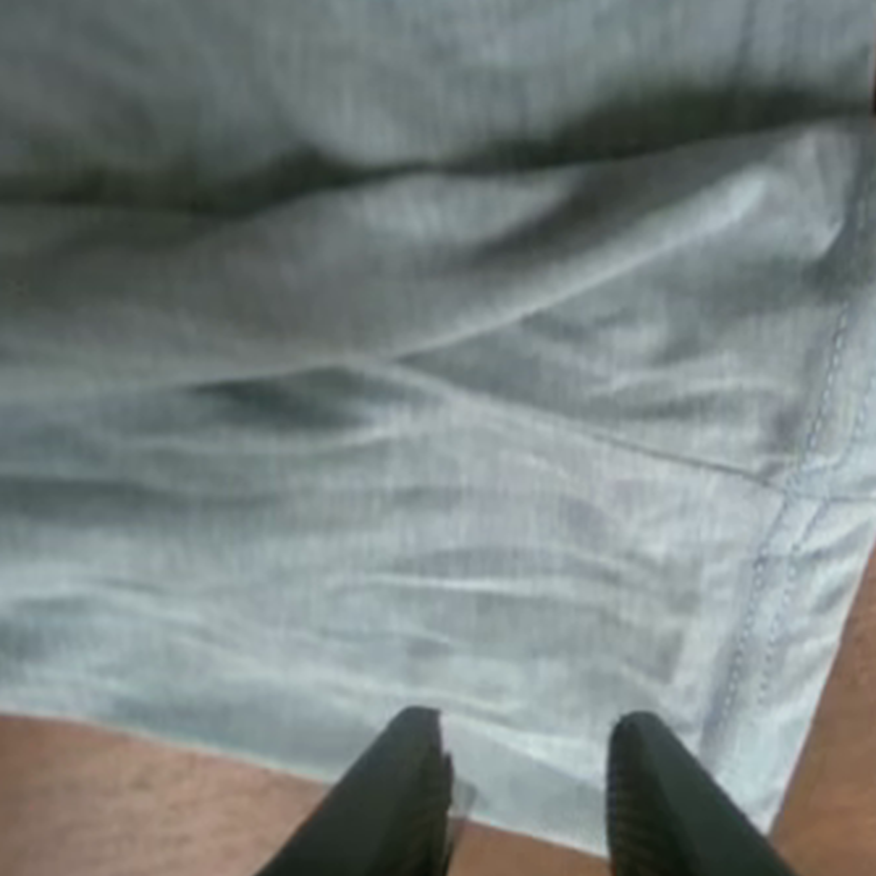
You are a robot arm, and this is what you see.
left-right and up-down from the gripper's centerline to the cloth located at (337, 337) ... Left 3.5 cm, up 2.4 cm.
gripper advance to level with the cloth ... 7.8 cm.
